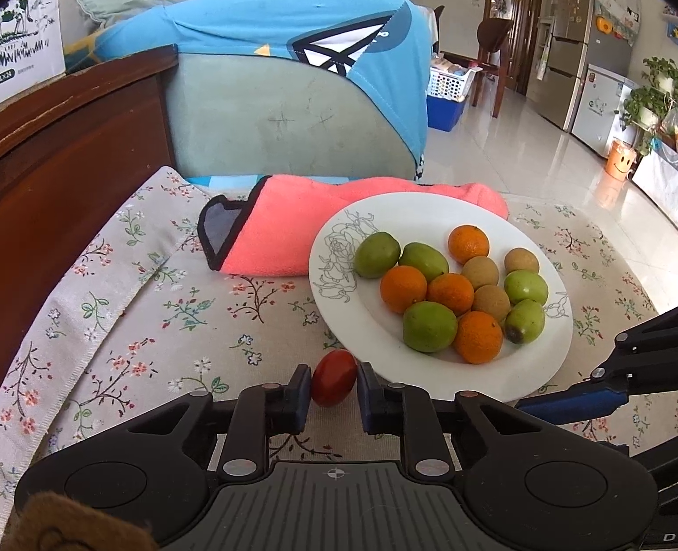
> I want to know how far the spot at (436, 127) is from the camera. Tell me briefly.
Around 161.0 cm.
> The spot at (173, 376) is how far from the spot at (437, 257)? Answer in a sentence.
They're about 18.7 cm apart.
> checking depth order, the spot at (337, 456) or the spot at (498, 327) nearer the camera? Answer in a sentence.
It's the spot at (337, 456).
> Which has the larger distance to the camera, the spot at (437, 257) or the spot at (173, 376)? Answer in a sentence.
The spot at (437, 257) is deeper.
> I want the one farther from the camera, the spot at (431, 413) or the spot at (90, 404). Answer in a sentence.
The farther one is the spot at (90, 404).
